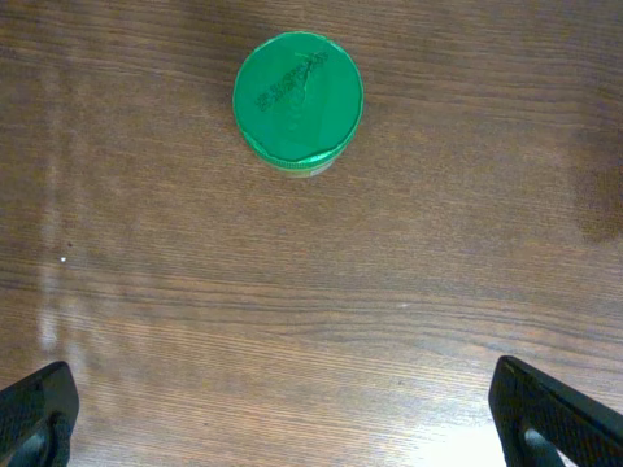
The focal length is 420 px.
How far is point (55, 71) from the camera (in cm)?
30.0
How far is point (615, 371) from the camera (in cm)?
29.5
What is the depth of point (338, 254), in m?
0.299
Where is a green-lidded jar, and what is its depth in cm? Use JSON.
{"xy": [299, 88], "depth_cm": 21.0}
